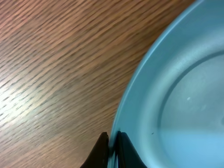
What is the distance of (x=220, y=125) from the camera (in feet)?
0.379

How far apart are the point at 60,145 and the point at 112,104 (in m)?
0.058

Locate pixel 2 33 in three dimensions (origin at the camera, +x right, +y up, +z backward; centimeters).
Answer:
(-7.6, 3.6, -10.6)

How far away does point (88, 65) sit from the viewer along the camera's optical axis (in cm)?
11.2

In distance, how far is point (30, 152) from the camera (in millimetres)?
130

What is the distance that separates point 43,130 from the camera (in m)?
0.125

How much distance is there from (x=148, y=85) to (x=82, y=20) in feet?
0.215

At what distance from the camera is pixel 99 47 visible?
10.9 cm

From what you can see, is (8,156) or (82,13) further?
(8,156)

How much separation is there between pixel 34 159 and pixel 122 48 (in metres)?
0.121

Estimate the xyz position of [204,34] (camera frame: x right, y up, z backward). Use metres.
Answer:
(0.064, 0.034, -0.102)

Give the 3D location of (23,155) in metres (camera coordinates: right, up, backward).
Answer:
(-0.076, -0.061, -0.131)

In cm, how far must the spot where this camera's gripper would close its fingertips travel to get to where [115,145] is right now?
1.0

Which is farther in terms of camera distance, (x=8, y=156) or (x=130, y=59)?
(x=8, y=156)

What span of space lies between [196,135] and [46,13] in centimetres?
14.3

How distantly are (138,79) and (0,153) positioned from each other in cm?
13.2

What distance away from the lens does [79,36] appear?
0.107 meters

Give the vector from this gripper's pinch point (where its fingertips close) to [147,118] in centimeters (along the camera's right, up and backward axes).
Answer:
(2.4, 0.8, -1.9)

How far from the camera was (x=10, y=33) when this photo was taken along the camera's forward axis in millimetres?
106

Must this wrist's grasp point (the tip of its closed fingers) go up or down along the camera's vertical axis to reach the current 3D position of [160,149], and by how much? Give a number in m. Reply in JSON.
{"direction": "down", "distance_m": 0.018}

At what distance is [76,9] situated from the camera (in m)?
0.103

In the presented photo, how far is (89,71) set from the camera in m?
0.113

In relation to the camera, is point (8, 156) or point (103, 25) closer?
point (103, 25)

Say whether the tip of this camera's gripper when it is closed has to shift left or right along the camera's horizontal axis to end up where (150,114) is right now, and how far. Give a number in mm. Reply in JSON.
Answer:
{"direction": "right", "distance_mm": 27}

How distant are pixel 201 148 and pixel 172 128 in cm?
3.1
